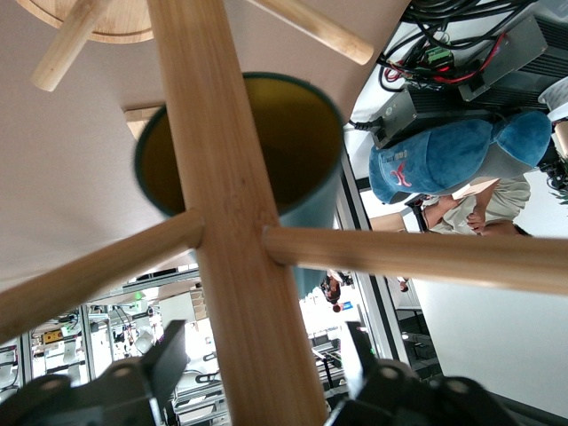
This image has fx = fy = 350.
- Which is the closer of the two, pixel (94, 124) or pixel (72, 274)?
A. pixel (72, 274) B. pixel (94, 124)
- A. pixel (72, 274)
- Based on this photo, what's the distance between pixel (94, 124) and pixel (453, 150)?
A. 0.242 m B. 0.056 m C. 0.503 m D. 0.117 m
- C. 0.503 m
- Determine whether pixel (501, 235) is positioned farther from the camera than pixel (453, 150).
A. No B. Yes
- A. No
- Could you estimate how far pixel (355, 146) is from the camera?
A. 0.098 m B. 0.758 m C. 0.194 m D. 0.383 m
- B. 0.758 m
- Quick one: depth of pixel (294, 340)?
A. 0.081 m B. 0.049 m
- A. 0.081 m
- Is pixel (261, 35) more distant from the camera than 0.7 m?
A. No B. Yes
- A. No
